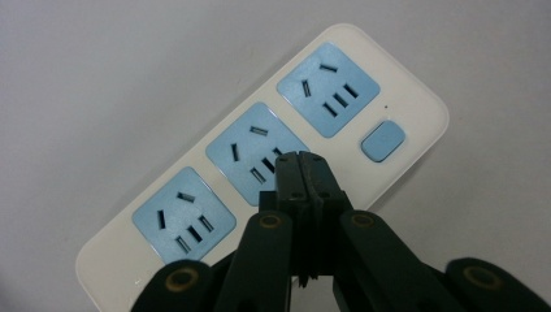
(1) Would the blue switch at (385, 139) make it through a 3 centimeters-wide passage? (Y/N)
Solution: Y.
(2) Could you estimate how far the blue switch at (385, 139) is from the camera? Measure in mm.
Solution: 120 millimeters.
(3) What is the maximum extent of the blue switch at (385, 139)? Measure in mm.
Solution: 19 millimeters.
